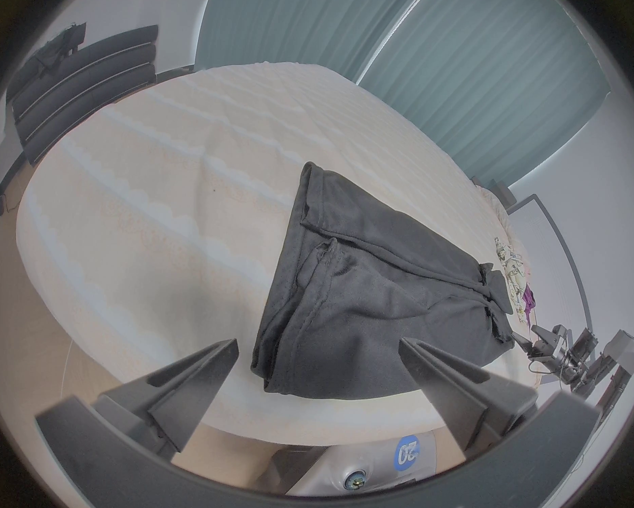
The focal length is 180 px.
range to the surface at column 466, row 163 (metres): 1.283
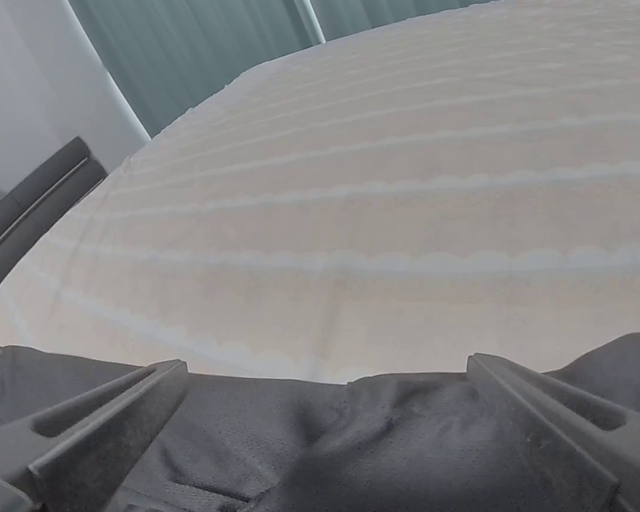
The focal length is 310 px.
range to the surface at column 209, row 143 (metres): 0.519
